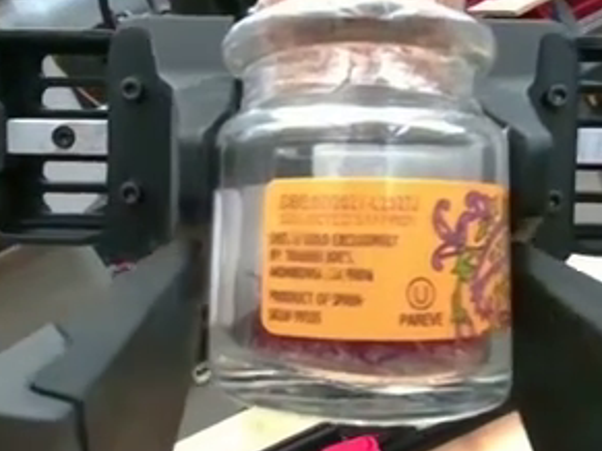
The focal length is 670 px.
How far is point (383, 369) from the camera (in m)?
0.079
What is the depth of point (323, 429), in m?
0.612
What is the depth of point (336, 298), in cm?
8.0
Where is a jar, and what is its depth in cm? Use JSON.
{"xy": [358, 243], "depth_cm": 8.0}
